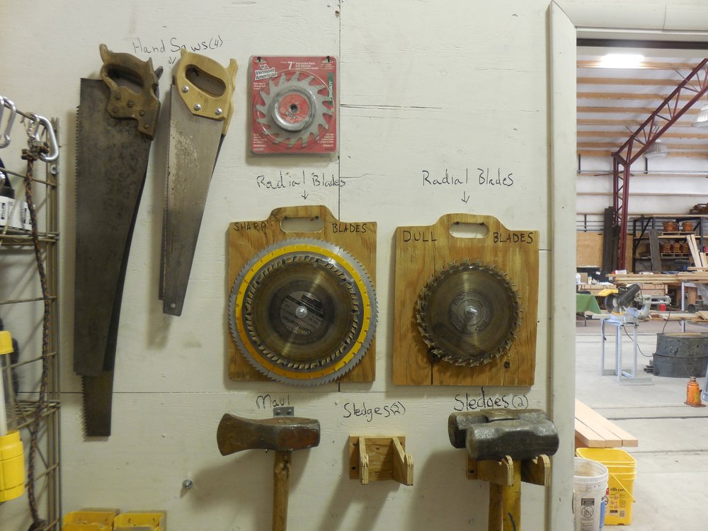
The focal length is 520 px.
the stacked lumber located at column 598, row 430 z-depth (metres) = 2.6
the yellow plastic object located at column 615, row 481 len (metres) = 0.4
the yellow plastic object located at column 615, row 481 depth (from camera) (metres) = 2.5
